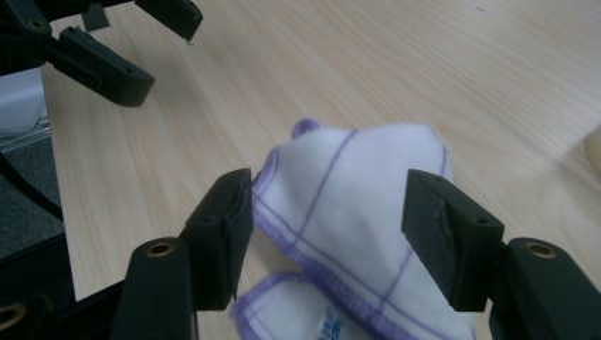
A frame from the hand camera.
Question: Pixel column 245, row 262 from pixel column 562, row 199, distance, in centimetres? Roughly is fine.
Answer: 19 cm

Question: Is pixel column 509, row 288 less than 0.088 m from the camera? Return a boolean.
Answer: true

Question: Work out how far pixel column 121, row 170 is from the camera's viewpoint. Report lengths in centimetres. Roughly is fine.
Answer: 20 cm

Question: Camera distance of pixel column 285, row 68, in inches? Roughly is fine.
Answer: 10 in

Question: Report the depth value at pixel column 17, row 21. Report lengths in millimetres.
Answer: 126 mm

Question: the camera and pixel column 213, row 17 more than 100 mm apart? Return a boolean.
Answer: true

